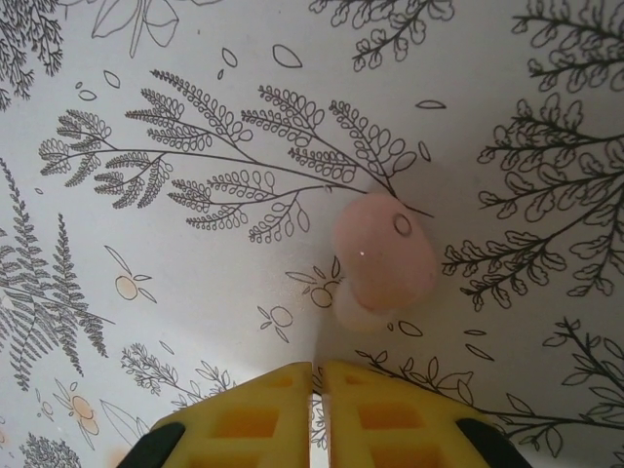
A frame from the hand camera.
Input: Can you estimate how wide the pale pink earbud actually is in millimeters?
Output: 19
